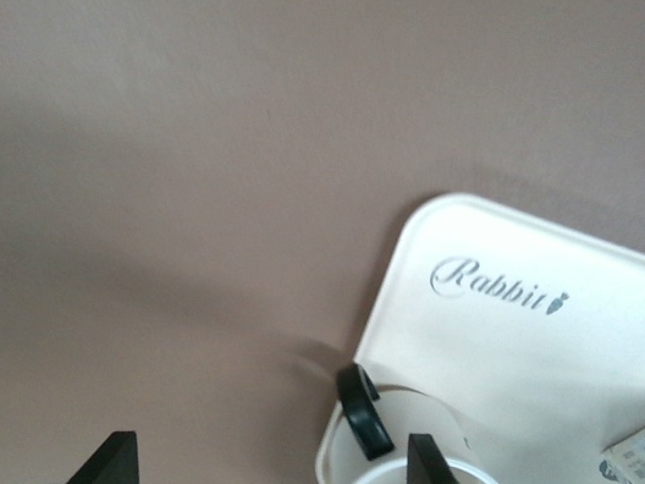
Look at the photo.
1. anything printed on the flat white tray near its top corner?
Yes, it has a dark cursive logo with a small carrot drawing at the end.
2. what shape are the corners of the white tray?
rounded
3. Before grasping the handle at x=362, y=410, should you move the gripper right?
Yes.
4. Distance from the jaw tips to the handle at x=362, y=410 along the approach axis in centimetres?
6.9 cm.
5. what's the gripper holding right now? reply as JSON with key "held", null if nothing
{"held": null}
